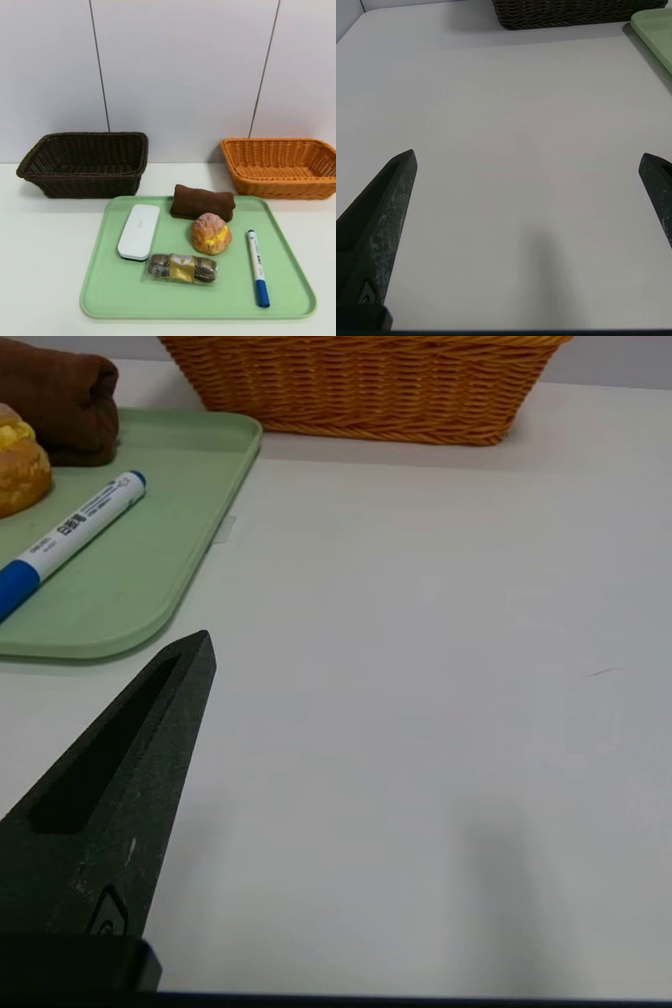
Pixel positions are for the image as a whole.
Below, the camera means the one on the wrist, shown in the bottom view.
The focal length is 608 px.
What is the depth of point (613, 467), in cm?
42.8
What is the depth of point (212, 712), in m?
0.24
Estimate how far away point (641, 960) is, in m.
0.18
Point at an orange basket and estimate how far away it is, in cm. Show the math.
Pixel: (367, 387)
Endpoints: (194, 390), (530, 390)
Apparent span = 530 - 194 = 336 px
Actual span ≈ 23.6 cm
Depth = focal length · actual span / apparent span = 608 · 23.6 / 336 = 42.7 cm
